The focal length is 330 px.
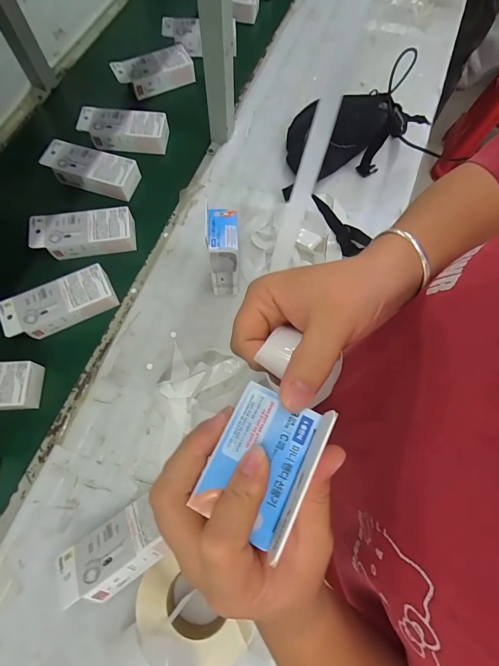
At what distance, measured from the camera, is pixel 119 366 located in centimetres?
54.5

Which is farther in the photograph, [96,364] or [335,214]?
[335,214]

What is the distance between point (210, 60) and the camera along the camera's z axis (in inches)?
22.74

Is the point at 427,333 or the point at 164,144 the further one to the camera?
the point at 164,144

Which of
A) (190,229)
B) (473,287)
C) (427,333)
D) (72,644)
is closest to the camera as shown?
(473,287)

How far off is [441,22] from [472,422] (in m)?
1.208

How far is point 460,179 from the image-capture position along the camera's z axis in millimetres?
276

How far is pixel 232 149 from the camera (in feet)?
2.251

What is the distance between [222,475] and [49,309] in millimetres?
510

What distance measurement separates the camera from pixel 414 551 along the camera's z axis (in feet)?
0.553

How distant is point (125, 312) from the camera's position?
0.587 metres

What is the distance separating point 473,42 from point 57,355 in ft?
5.749

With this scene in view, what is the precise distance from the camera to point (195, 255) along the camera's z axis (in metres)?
0.611

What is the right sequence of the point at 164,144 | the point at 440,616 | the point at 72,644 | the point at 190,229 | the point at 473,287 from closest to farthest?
1. the point at 440,616
2. the point at 473,287
3. the point at 72,644
4. the point at 190,229
5. the point at 164,144

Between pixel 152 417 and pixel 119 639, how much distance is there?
11.10 inches

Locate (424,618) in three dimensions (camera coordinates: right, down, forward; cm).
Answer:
(8.5, 13.9, 16.0)

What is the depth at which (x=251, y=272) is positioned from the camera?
1.928 ft

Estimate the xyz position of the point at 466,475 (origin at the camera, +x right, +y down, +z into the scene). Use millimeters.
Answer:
(108, 71, 164)

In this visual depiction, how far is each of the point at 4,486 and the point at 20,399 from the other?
0.431 ft

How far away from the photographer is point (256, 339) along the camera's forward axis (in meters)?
0.199

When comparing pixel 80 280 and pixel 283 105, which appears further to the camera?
pixel 283 105

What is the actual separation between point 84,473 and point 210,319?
1.009 feet

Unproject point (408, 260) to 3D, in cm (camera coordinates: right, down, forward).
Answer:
(11.0, -5.0, 22.7)
